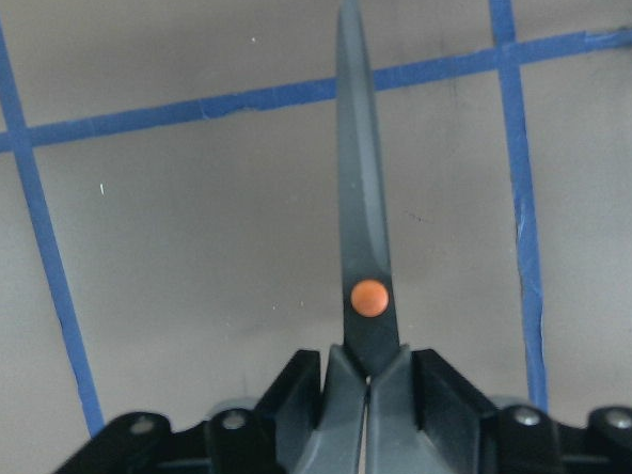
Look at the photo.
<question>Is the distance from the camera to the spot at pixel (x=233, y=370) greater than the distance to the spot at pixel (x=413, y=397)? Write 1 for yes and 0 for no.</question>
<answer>1</answer>
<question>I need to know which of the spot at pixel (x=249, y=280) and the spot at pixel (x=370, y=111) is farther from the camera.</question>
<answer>the spot at pixel (x=249, y=280)</answer>
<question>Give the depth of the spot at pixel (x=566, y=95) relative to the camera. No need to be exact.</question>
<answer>228 millimeters</answer>
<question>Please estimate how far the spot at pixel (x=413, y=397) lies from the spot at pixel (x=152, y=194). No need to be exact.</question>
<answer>171 millimeters</answer>
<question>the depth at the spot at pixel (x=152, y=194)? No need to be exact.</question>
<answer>249 millimeters</answer>
